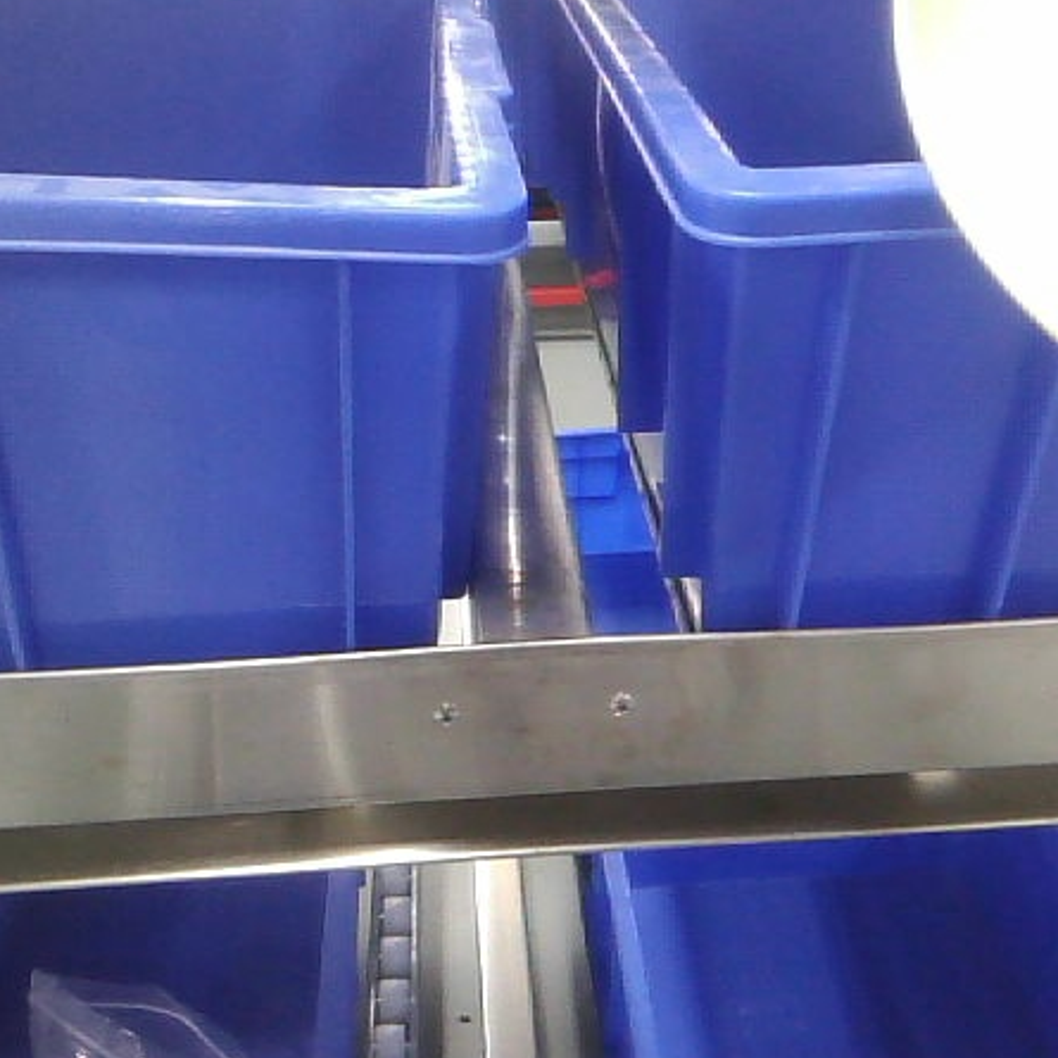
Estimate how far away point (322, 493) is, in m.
0.349
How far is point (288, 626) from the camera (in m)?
0.375
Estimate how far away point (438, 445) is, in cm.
34.5
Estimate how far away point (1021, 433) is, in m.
0.354
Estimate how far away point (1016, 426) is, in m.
0.355
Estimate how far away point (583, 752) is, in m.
0.395
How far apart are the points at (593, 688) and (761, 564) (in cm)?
6.8
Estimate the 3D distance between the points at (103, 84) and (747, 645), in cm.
44.2
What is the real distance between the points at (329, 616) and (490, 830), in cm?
11.4
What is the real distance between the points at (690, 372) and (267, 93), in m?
0.340
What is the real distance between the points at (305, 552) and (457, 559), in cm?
6.0
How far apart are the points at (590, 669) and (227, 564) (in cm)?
11.9
